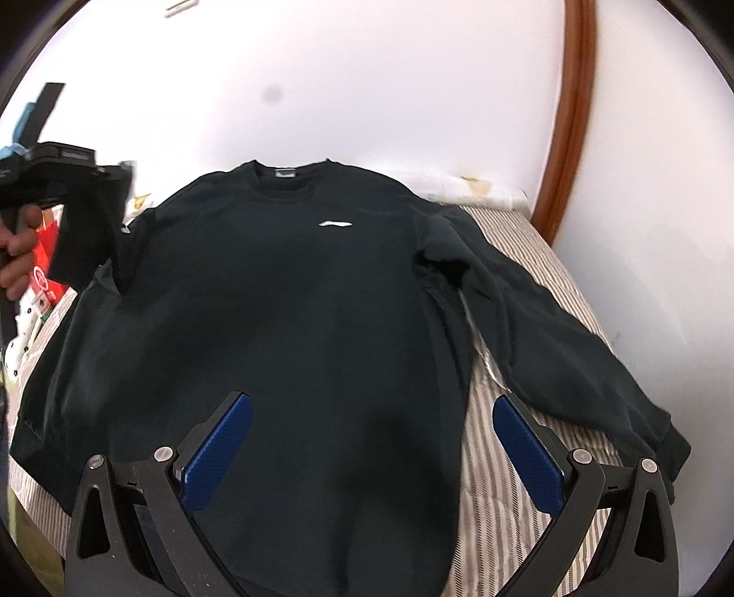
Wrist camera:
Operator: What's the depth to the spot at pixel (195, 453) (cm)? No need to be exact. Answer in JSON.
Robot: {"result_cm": 7}
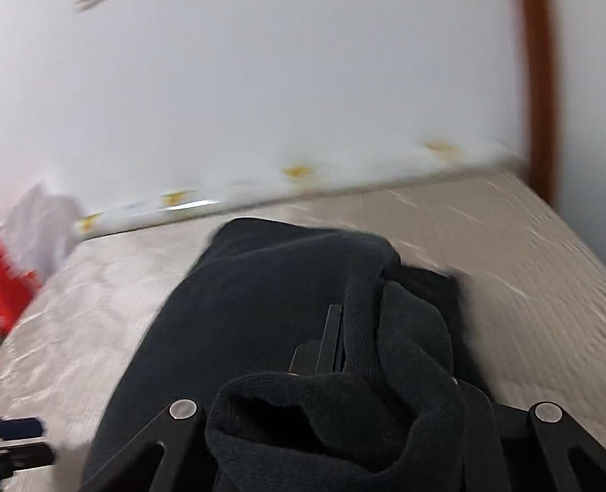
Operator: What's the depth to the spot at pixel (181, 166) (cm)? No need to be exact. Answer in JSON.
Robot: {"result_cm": 64}
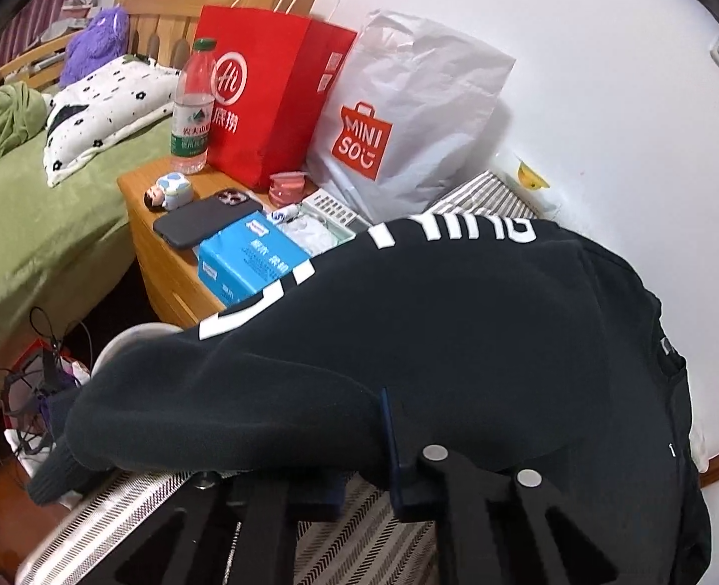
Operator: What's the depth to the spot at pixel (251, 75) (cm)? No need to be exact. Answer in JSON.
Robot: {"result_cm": 32}
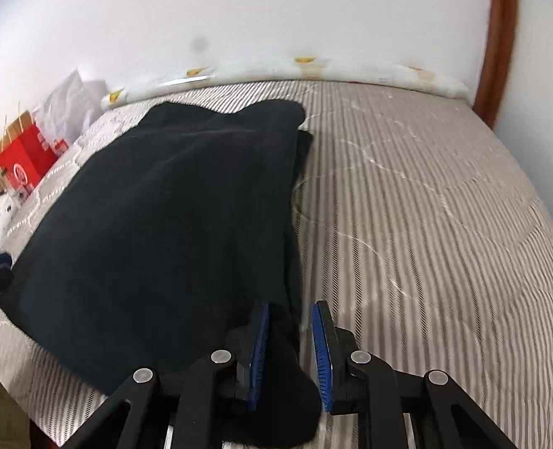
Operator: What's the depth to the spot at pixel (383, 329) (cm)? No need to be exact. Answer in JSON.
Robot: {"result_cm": 15}
